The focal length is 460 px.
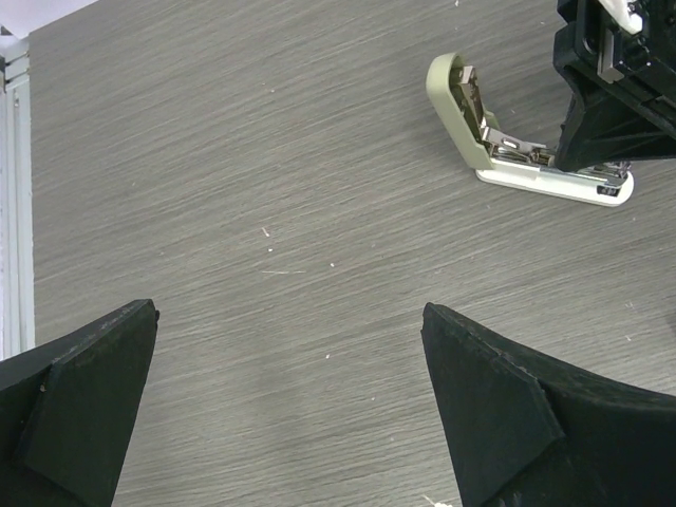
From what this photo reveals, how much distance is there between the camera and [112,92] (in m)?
0.478

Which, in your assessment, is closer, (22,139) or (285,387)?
(285,387)

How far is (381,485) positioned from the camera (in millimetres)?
317

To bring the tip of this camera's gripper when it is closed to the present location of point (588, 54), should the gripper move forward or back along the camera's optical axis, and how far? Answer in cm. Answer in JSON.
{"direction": "forward", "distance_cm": 6.4}

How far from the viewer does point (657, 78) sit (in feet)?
0.686

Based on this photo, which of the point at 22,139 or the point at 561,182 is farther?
the point at 22,139

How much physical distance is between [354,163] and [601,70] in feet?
0.698

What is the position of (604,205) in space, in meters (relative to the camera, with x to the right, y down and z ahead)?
(0.191, -0.035, 0.347)

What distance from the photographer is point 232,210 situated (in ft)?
1.325

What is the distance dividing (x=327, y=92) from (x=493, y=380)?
1.216 feet

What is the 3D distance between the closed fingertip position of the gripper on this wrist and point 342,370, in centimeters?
20.9

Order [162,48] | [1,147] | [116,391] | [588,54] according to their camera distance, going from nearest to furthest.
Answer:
[116,391] → [588,54] → [162,48] → [1,147]

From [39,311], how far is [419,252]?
35.7cm

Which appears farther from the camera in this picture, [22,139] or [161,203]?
[22,139]

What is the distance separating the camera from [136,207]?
42.5 cm

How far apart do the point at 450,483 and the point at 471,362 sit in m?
0.240

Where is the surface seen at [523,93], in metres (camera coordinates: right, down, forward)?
(0.150, -0.131, 0.386)

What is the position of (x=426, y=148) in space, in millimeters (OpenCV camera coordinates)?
(72, -87, 387)

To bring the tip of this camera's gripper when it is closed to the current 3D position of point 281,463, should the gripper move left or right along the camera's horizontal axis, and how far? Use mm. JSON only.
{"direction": "left", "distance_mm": 25}

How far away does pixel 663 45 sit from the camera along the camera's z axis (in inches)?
8.09

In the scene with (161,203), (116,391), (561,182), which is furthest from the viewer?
(161,203)

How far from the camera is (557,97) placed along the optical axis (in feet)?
1.248

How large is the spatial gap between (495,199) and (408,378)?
15.3 centimetres

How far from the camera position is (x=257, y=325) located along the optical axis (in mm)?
367

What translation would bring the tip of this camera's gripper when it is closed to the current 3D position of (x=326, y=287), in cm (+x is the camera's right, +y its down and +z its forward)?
(0.7, 0.9, 21.8)

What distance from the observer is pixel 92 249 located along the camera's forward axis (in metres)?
0.420

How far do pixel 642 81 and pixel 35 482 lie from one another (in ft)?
0.876
